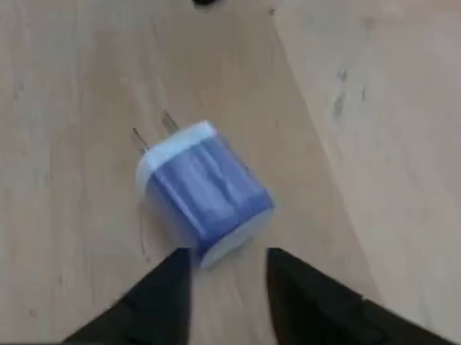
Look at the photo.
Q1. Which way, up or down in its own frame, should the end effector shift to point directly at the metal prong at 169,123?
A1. Shift up.

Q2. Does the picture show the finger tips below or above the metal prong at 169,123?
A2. The finger tips appear below the metal prong at 169,123 in the picture.

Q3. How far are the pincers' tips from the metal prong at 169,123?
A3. The gap is 0.071 m.

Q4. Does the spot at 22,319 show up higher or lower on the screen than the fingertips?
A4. The spot at 22,319 is lower in the photo.

